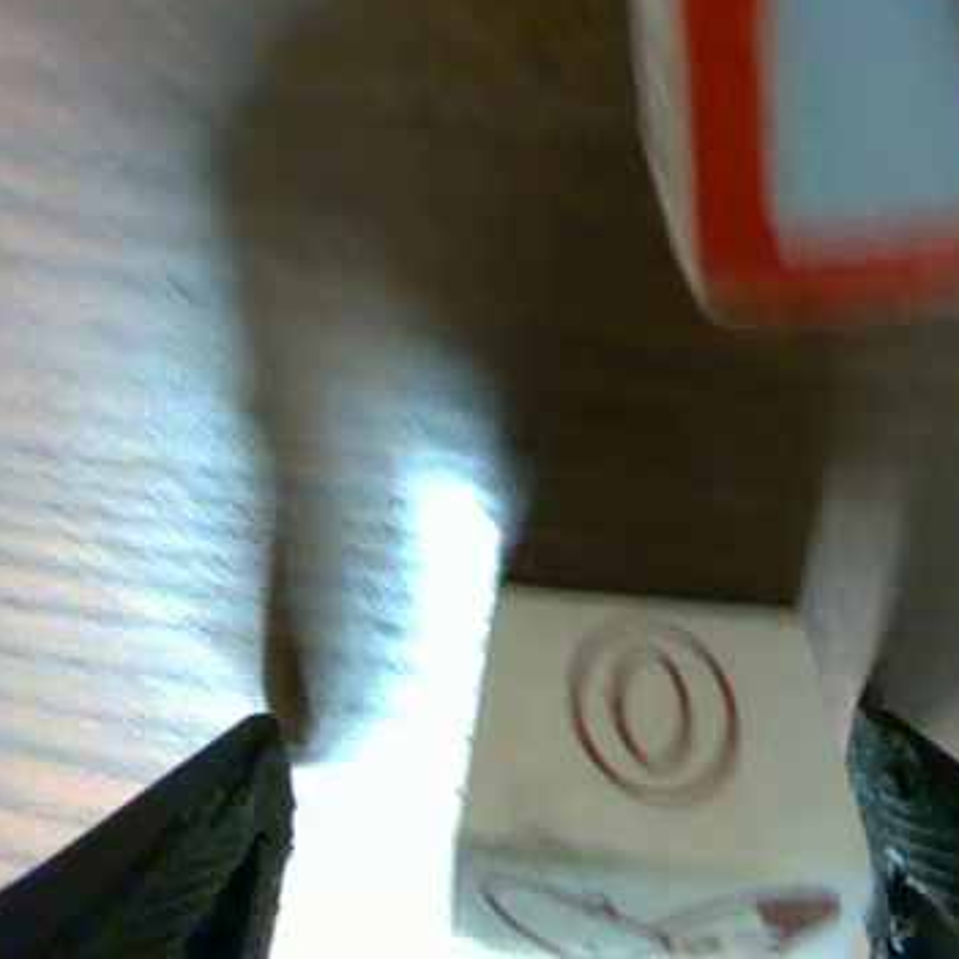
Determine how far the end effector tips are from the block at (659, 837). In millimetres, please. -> Estimated at 31 mm.
